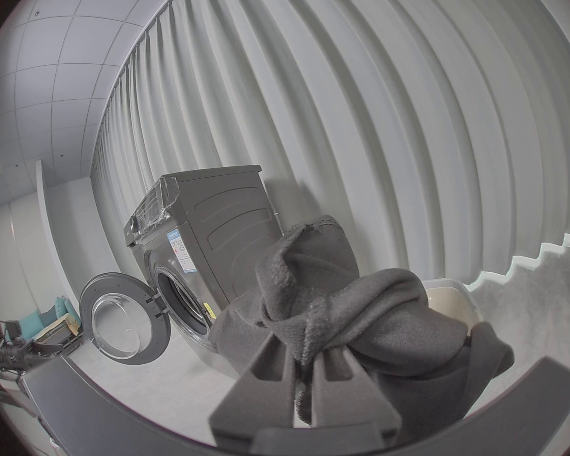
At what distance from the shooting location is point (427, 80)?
398 mm

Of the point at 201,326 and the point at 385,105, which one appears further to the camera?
the point at 201,326

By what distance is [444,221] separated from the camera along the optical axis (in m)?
0.57

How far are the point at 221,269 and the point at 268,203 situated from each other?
1.097 ft

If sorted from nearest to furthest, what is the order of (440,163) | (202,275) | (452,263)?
(202,275) → (440,163) → (452,263)

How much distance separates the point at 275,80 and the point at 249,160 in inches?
16.83

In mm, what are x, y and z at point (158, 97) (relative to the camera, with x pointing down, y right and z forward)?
(-1007, -1025, 1005)

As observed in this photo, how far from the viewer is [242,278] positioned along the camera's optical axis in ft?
1.62

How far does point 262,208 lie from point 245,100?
1.882ft

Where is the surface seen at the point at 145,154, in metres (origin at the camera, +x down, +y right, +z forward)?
(-0.622, -1.236, 1.229)

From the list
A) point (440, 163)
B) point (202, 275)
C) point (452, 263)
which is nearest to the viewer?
point (202, 275)

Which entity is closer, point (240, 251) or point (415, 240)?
point (240, 251)

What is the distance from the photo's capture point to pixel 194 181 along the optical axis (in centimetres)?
43.2

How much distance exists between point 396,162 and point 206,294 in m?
0.80

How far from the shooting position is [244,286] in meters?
0.49

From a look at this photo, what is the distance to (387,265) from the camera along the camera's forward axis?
72.0 centimetres

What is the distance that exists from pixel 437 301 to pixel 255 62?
4.175ft

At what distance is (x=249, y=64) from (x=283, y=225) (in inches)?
35.57

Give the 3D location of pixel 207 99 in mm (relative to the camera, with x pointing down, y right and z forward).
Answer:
(-721, -457, 807)

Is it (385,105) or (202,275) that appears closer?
(202,275)

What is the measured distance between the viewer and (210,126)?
2.876 ft

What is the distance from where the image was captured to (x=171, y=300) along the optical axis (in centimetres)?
67.4

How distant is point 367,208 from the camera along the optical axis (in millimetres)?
704
